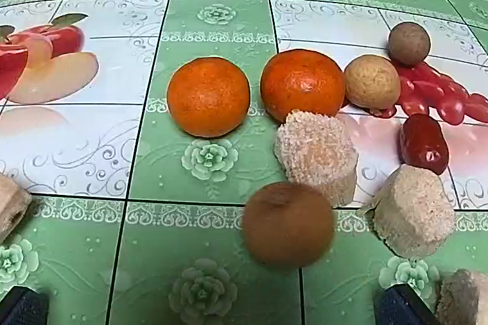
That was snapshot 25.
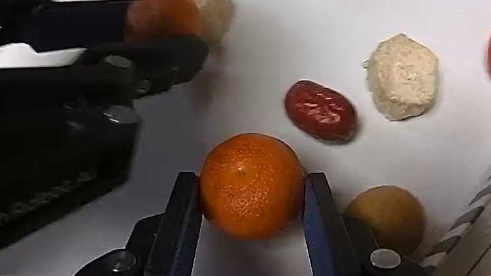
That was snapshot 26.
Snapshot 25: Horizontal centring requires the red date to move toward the left.
